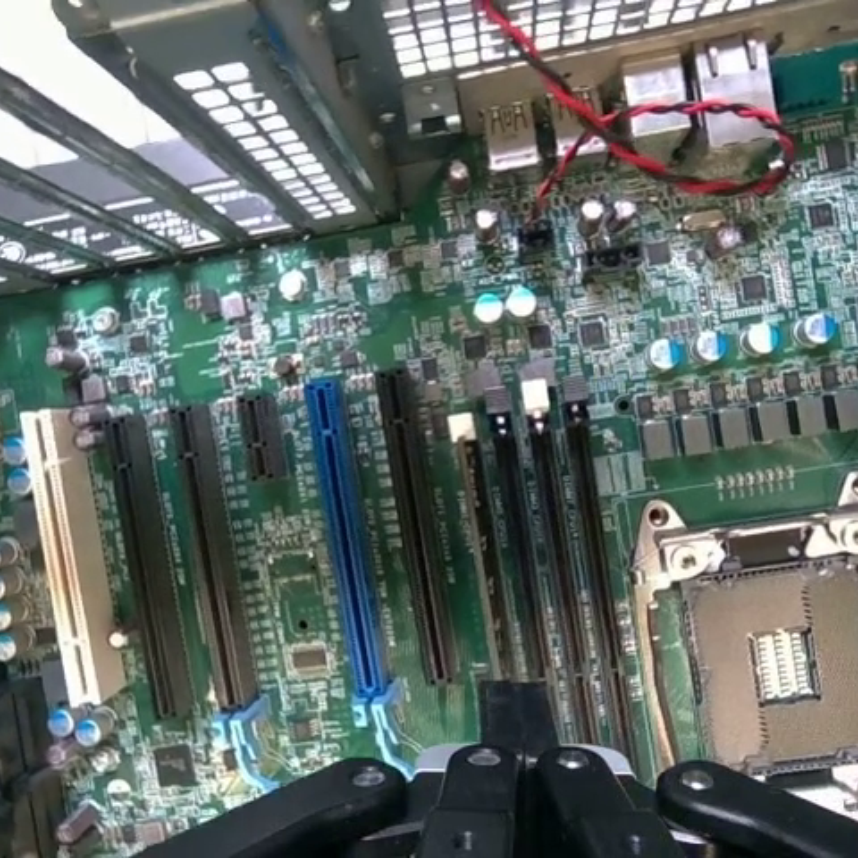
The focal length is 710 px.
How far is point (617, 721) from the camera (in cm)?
20.0
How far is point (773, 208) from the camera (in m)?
0.195
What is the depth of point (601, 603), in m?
0.197
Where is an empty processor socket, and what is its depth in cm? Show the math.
Location: (774, 662)
Edge pixels: (772, 567), (798, 770)
Apparent size = sqrt((798 - 772)**2 + (770 - 567)**2) = 205 px
Physical size ~ 5.8 cm
Distance from the camera = focal length * physical size / apparent size = 710 * 5.8 / 205 = 20.1 cm
